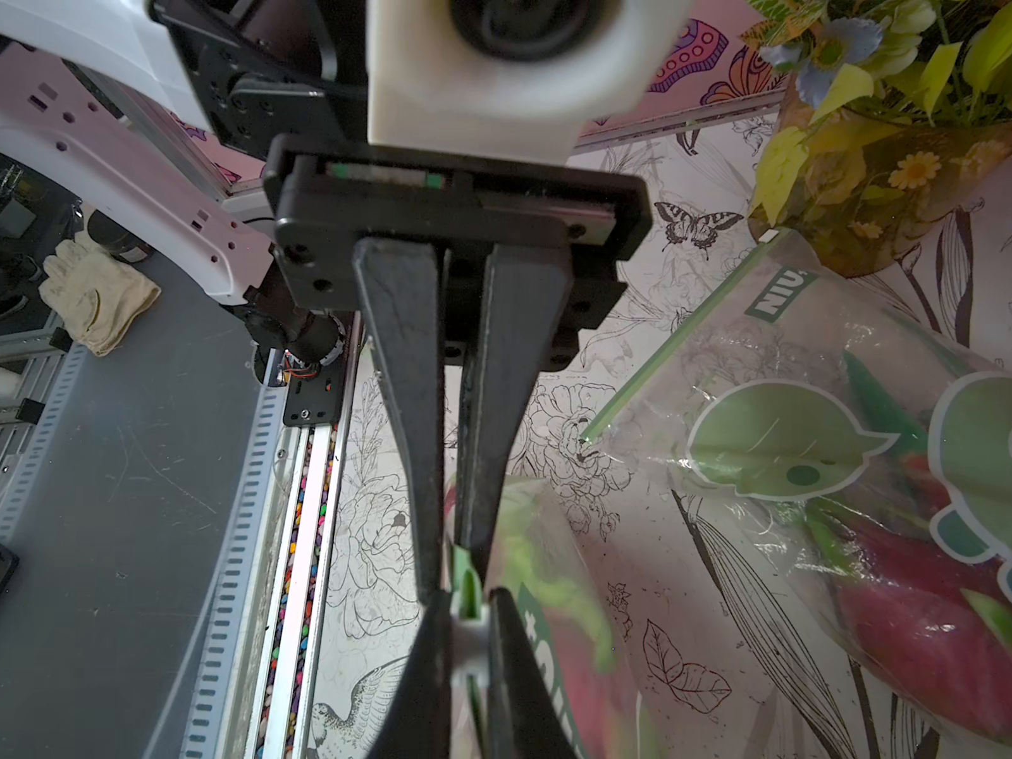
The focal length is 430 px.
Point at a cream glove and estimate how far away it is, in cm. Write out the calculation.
Location: (97, 293)
Edges: (64, 321), (116, 261)
Apparent size = sqrt((116 - 64)^2 + (321 - 261)^2) = 79 px
Actual size: about 12.0 cm
Distance = focal length * actual size / apparent size = 430 * 12.0 / 79 = 65.3 cm
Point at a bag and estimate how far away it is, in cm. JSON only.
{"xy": [894, 465], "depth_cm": 26.9}
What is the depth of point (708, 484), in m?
0.320
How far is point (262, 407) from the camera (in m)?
0.531
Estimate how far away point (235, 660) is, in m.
0.420
